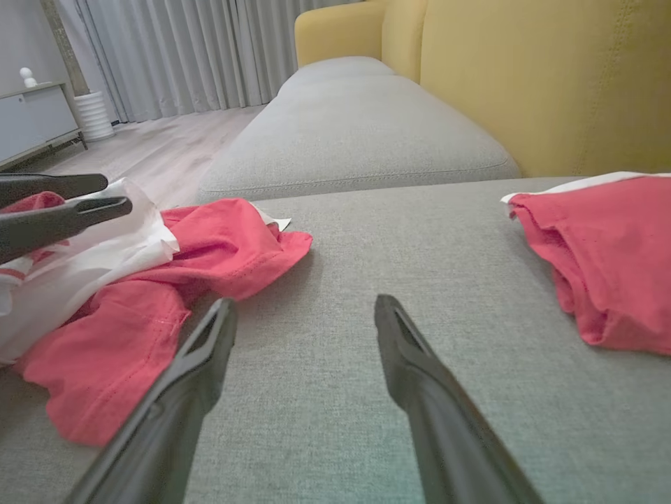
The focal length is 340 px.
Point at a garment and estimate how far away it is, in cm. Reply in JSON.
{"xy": [217, 244], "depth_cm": 23.5}
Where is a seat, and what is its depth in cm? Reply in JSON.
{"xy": [450, 257], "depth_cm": 24.8}
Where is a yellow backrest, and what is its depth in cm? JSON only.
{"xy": [587, 84], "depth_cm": 43.1}
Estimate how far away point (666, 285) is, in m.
0.168
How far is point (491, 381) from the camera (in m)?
0.164
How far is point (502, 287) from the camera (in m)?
0.216
